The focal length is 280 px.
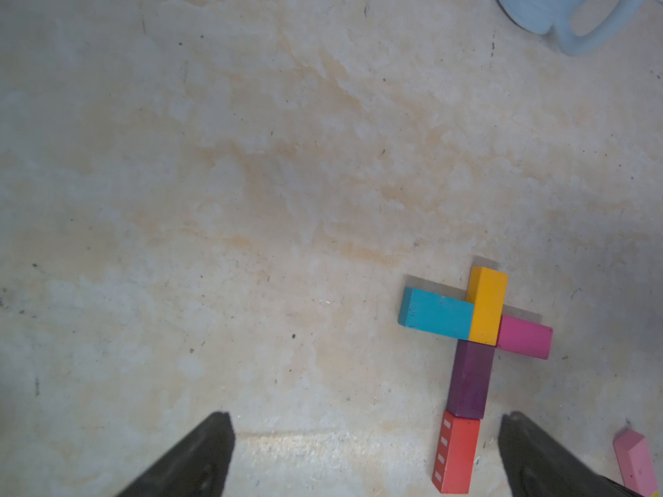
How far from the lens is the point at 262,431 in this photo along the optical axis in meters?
0.20

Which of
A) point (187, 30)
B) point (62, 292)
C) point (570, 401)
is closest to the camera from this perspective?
point (62, 292)

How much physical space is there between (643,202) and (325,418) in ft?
1.33

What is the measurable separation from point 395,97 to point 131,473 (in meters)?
0.31

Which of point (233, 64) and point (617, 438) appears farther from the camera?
point (617, 438)

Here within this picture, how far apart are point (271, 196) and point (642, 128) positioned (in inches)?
16.45

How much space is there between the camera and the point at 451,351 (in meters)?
0.23

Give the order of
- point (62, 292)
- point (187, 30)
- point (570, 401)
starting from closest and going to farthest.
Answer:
point (62, 292) → point (187, 30) → point (570, 401)

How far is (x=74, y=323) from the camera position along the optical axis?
182mm

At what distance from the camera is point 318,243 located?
21.3 centimetres

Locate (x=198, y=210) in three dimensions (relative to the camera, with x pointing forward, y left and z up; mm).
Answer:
(199, 89, 23)

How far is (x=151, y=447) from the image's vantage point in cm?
18.6

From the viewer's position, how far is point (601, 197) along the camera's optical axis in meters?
0.27

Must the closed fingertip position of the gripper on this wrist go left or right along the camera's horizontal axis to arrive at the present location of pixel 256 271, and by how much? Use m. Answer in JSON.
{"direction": "left", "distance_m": 0.061}

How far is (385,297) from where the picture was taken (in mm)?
222

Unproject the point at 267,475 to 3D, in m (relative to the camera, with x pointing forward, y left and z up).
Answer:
(0.197, 0.045, -0.152)

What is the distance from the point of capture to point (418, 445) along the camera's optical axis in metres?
0.22

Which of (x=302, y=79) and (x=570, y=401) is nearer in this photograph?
(x=302, y=79)

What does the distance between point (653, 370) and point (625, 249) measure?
136 millimetres

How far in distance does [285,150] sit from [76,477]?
234 mm

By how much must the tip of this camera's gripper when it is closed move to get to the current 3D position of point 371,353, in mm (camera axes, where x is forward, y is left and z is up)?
(124, -24, -24)

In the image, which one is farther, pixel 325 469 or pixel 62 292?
pixel 325 469

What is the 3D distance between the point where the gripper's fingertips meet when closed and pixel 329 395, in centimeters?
12.7

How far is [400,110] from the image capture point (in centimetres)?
23.2

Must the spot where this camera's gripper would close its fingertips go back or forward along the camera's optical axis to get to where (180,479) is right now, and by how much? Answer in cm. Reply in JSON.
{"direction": "back", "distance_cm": 2.3}

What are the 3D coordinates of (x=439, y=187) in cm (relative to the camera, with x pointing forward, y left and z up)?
(23.6, -9.5, 4.9)

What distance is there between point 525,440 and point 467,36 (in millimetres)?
299
